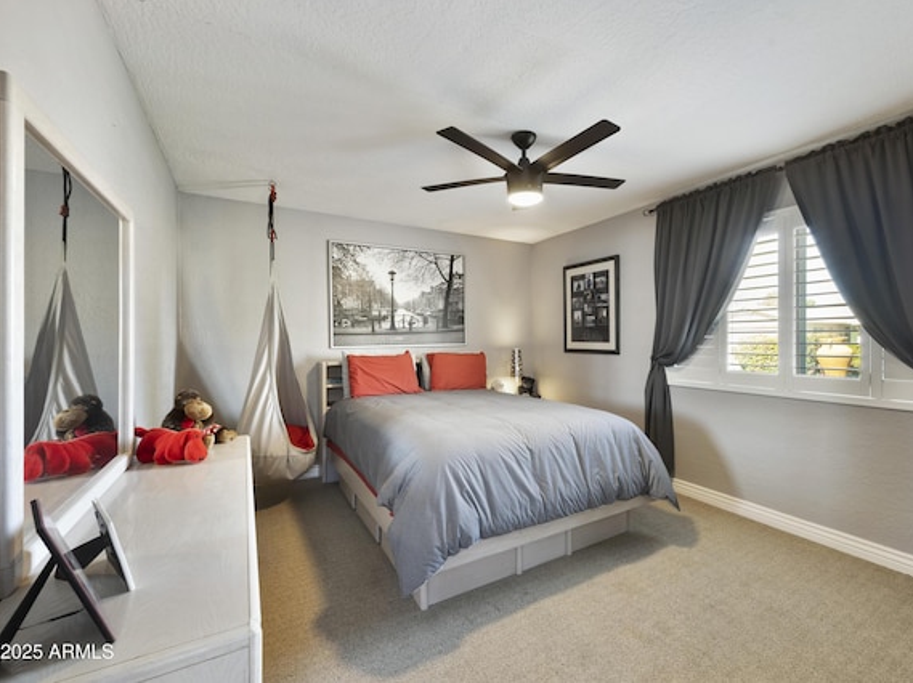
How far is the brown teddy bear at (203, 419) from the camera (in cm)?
213.5
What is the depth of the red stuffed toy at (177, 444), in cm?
170.3
